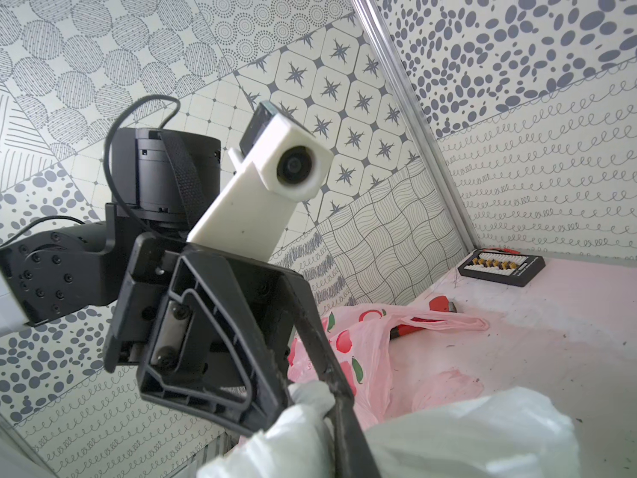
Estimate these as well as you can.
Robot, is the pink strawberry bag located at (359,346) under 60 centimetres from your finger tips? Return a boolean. true
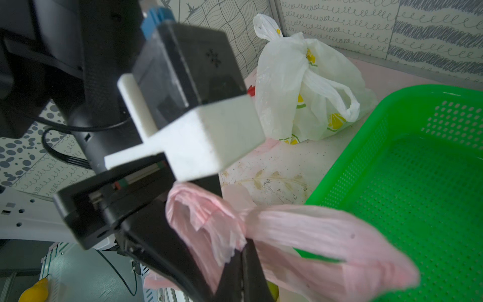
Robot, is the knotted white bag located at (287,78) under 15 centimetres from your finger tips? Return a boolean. false
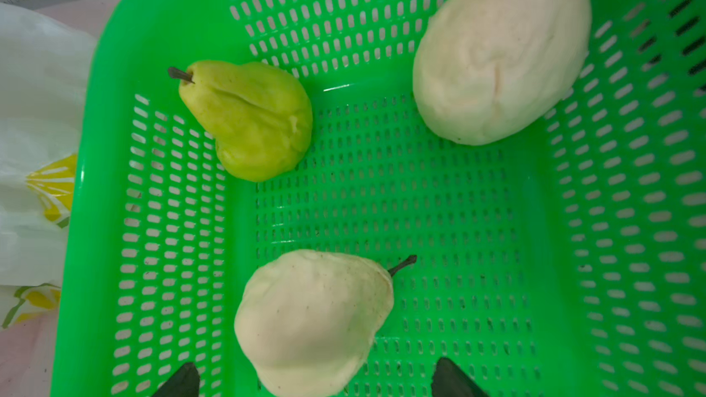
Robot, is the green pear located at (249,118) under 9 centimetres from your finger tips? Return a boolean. false
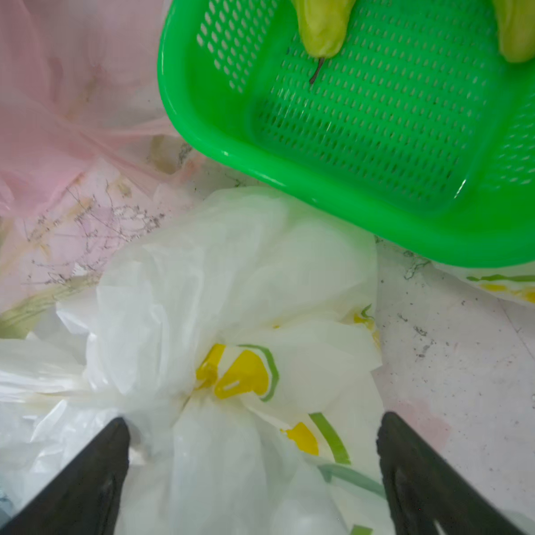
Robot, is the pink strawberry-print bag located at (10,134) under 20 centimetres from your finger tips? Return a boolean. false
